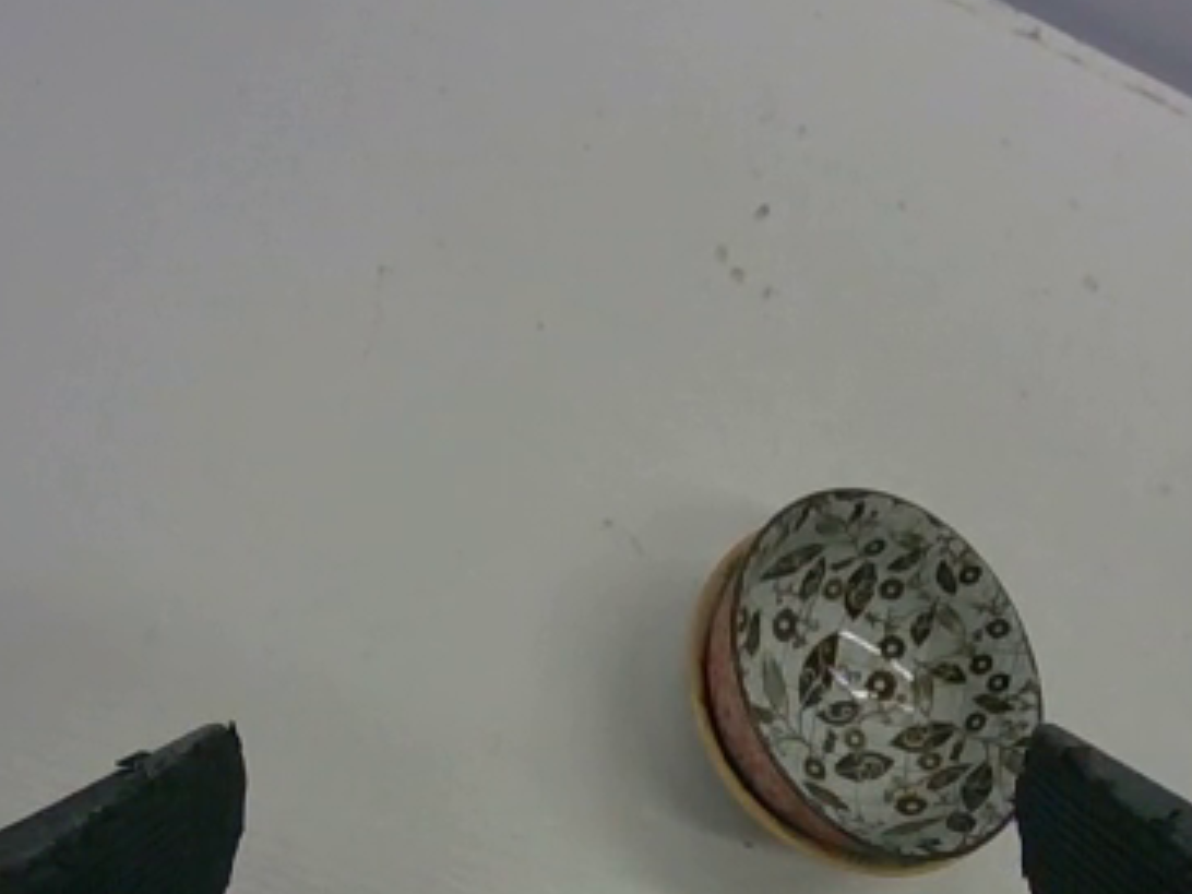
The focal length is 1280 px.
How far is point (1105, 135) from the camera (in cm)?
63.5
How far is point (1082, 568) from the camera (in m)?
0.519
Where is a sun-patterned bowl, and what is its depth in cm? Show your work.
Pixel: (866, 679)
Edge pixels: (816, 851), (915, 505)
Apparent size = sqrt((915 - 816)**2 + (851 - 505)**2) = 360 px
Physical size ~ 11.7 cm
Distance from the camera = focal length * physical size / apparent size = 1280 * 11.7 / 360 = 41.6 cm
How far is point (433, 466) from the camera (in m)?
0.439
